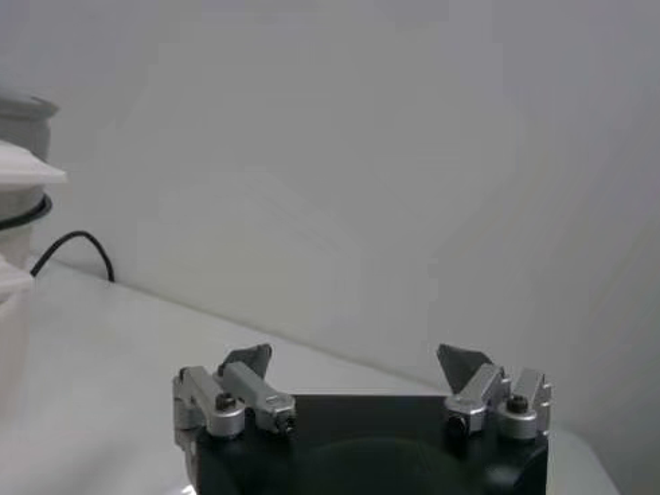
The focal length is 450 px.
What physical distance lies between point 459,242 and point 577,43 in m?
0.229

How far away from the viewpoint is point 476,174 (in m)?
0.479

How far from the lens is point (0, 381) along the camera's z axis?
1.016ft

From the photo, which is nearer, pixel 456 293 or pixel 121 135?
pixel 456 293

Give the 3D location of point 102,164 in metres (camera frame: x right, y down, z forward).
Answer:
(-0.296, -0.107, 0.582)

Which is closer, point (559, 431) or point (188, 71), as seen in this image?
point (559, 431)

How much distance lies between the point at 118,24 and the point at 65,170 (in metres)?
0.200

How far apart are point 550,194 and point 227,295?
0.393 meters

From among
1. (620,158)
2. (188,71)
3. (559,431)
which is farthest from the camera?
(188,71)

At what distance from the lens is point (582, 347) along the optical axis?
0.482 metres

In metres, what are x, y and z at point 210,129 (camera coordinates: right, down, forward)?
(-0.146, -0.143, 0.546)

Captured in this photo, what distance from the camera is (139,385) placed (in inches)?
15.40

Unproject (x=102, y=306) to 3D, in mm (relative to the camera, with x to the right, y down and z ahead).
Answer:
(-266, 69, 522)

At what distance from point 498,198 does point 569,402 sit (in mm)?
246

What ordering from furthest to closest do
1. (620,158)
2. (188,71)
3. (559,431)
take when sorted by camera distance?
1. (188,71)
2. (559,431)
3. (620,158)

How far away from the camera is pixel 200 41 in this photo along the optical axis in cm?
53.3

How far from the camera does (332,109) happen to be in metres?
0.508

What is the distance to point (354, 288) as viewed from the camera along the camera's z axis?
528mm

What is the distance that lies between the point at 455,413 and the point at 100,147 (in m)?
0.581

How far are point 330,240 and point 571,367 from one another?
1.007 ft

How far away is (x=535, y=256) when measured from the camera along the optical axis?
1.568ft

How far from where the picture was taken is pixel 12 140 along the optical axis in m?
0.249

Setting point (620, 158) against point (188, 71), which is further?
point (188, 71)
